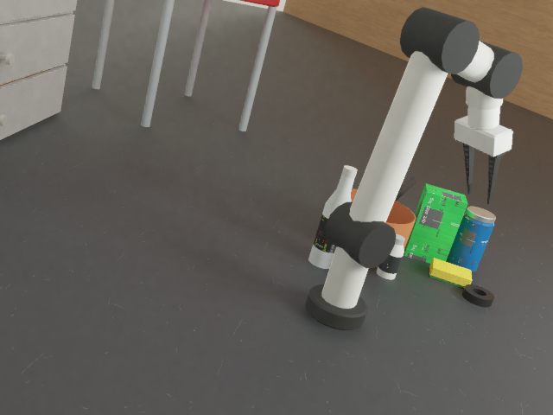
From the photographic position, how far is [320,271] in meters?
1.530

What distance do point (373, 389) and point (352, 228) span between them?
0.285m

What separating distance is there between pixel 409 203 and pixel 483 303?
24.44 inches

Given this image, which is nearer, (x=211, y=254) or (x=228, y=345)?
(x=228, y=345)

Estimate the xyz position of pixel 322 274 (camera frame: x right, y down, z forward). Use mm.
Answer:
(101, 146, 1520)

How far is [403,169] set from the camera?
4.069ft

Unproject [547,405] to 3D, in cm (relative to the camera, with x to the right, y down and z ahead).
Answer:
(48.8, 35.6, 125.6)

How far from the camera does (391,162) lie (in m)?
1.228

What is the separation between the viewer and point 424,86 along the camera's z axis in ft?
3.896

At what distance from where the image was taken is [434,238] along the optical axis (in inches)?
67.41

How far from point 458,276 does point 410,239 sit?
0.152 metres

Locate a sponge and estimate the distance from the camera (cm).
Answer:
(449, 273), 163.7 cm

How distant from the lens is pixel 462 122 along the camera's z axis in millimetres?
1419

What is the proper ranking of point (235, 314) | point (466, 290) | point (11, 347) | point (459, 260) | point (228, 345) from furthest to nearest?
point (459, 260), point (466, 290), point (235, 314), point (228, 345), point (11, 347)

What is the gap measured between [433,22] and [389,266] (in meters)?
0.603

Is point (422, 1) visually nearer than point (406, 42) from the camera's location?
No

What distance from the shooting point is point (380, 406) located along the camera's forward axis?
112.0cm

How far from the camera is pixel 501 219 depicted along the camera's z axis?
2.244m
